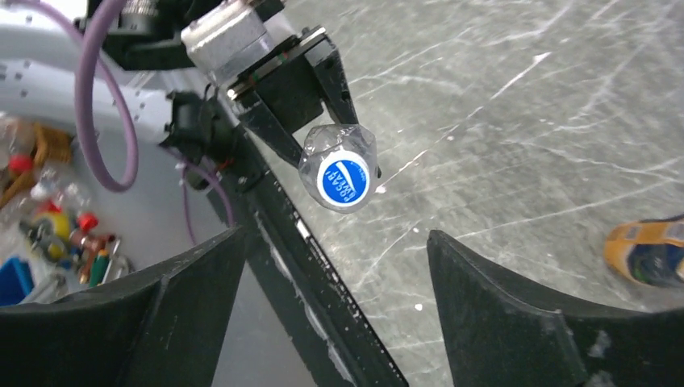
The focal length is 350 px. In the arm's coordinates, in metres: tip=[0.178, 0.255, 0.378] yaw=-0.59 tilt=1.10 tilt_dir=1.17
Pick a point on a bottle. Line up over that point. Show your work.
Bottle: at (338, 161)
Going straight down, the gripper lands at: (437, 252)
Gap right in the picture ≈ -0.012 m
Gap up in the picture ≈ 0.044 m
Picture right, in the arm's axes = (cos(yaw), sin(yaw)) = (cos(-0.59), sin(-0.59)) = (0.831, -0.556)
Picture up, in the arm's axes = (-sin(yaw), cos(yaw)) = (0.556, 0.831)
Move = gap right × picture right + gap up × picture up = -0.012 × (0.831, -0.556) + 0.044 × (0.556, 0.831) = (0.014, 0.043) m
Goal = tip + move = (0.178, 0.255) + (0.014, 0.043) = (0.192, 0.298) m
Distance to move = √(0.014² + 0.043²) = 0.045 m
Lined up before the move (within 0.02 m)? 0.045 ≥ 0.02, so no
